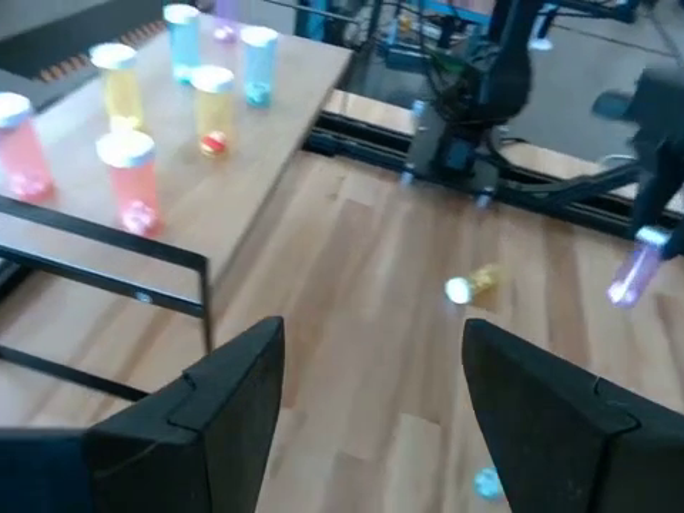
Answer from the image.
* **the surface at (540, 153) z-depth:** 72 centimeters
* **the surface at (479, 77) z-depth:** 53 centimeters
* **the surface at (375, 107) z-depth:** 75 centimeters
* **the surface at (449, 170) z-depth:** 62 centimeters
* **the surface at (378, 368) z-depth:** 42 centimeters
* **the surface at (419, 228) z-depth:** 56 centimeters
